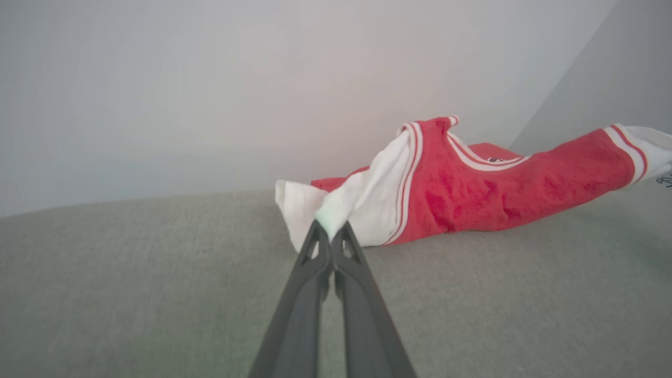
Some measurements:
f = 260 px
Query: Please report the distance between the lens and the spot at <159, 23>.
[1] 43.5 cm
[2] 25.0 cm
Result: 2
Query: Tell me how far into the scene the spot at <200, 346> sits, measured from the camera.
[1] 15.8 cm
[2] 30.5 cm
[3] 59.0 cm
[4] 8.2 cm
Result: 1
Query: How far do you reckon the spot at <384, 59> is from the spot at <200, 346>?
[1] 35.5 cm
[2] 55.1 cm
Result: 1
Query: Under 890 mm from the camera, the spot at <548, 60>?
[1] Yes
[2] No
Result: 1
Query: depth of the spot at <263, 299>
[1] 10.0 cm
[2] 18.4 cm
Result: 2
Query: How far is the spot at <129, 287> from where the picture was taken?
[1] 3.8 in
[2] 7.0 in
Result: 2
